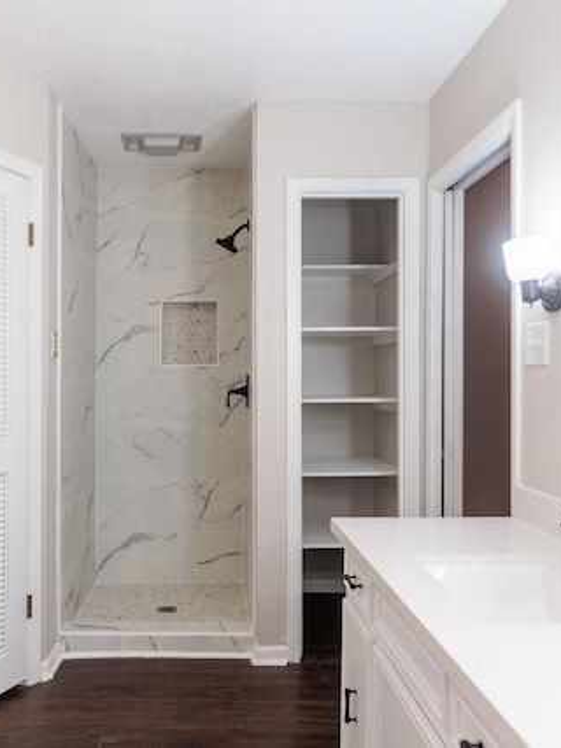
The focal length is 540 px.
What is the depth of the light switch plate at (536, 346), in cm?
162.3
